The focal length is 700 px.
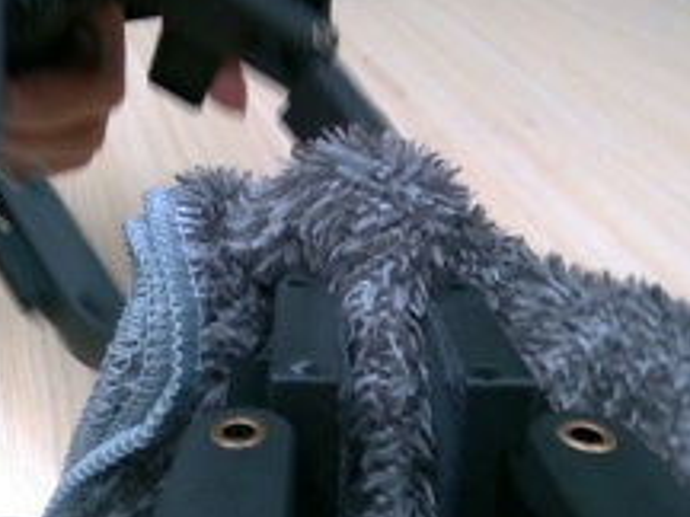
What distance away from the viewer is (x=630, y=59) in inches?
19.54

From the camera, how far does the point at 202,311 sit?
89 millimetres

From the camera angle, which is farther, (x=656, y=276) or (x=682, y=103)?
(x=682, y=103)

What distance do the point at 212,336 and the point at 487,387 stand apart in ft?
0.117

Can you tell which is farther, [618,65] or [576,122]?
[618,65]

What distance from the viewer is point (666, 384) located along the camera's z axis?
0.297ft

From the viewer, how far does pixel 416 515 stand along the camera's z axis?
7.9 centimetres

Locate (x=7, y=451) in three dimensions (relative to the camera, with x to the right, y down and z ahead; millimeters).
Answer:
(-117, 67, 233)

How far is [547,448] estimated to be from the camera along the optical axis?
0.068 m

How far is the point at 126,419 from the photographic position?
3.34 inches

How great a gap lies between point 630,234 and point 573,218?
0.028 metres

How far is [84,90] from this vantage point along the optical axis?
19.0cm

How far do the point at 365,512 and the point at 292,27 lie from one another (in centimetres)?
12.9

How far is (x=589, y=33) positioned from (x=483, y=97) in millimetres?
141

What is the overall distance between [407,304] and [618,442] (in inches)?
1.18

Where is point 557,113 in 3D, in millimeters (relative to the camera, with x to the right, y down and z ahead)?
(129, -89, 435)

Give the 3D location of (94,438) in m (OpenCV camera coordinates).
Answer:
(-0.032, 0.023, 0.086)

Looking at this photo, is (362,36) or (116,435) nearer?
(116,435)

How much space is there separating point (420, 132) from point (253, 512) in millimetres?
369

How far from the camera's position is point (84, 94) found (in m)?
0.191

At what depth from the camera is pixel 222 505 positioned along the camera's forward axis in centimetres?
5.7

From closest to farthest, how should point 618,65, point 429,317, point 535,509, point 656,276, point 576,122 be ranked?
point 535,509 → point 429,317 → point 656,276 → point 576,122 → point 618,65

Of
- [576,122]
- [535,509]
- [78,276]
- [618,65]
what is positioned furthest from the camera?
[618,65]
